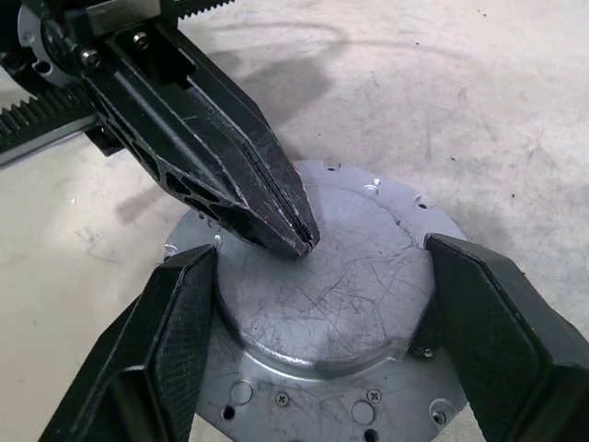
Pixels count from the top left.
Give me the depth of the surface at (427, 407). 7.9 centimetres, roughly.
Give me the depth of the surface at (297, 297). 8.9 centimetres, roughly.
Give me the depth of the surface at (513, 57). 20.0 centimetres, roughly.
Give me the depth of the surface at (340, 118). 18.7 centimetres, roughly.
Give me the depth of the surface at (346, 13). 24.6 centimetres, roughly.
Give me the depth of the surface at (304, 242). 9.3 centimetres, roughly.
